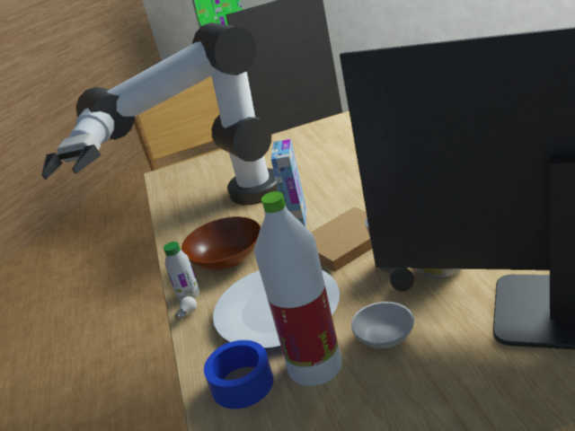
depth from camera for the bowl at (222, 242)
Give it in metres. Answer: 1.4
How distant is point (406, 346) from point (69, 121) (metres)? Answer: 3.2
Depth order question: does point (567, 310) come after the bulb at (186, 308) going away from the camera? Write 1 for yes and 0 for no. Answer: 0
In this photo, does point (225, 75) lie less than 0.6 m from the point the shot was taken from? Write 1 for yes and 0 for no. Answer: 0
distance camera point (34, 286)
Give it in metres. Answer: 3.1
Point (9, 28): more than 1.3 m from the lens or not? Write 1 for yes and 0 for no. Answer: 1
